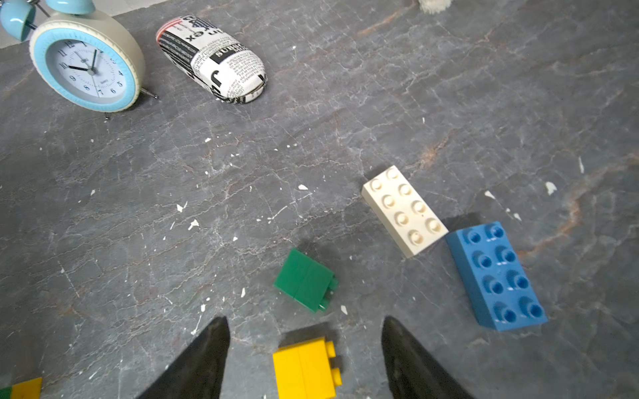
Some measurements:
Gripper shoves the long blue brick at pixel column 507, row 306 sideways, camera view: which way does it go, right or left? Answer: Right.
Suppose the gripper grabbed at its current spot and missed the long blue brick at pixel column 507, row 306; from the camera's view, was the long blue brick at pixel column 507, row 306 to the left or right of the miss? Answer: Right.
